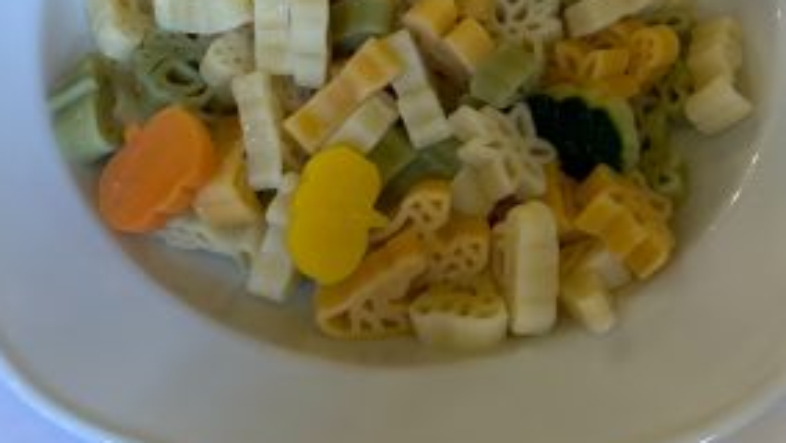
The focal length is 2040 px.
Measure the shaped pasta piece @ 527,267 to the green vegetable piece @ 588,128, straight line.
40mm

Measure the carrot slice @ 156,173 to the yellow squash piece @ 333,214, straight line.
43mm

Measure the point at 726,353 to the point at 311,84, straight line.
120mm

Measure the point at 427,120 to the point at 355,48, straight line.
30mm

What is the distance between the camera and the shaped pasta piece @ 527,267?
454mm

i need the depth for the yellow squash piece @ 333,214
460mm

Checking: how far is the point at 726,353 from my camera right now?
440mm

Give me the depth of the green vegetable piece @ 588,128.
475mm

